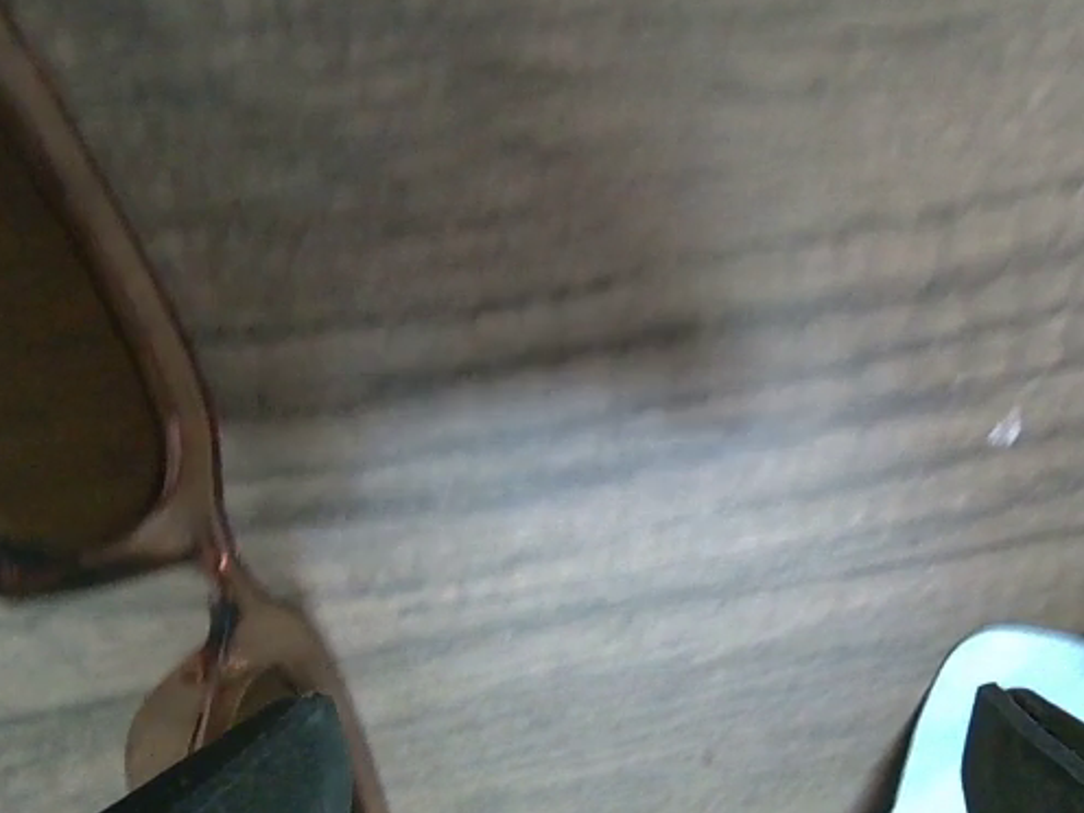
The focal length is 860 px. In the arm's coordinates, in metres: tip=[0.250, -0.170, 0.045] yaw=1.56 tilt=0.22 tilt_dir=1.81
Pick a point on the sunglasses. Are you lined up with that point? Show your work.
Sunglasses: at (53, 368)
Going straight down, the gripper lands at: (600, 565)
Error right in the picture ≈ -0.066 m
Error up in the picture ≈ 0.037 m
Picture right, in the arm's axes = (cos(yaw), sin(yaw)) = (cos(1.56), sin(1.56)) = (0.011, 1.000)
Picture up, in the arm's axes = (-sin(yaw), cos(yaw)) = (-1.000, 0.011)
Move = error right · picture right + error up · picture up = -0.066 · (0.011, 1.000) + 0.037 · (-1.000, 0.011) = (-0.038, -0.066) m
Target = tip + move = (0.250, -0.170) + (-0.038, -0.066) = (0.212, -0.236) m
Length of the move = √((-0.038)² + (-0.066)²) = 0.076 m
Lined up (within 0.02 m)? 0.076 ≥ 0.02, so no
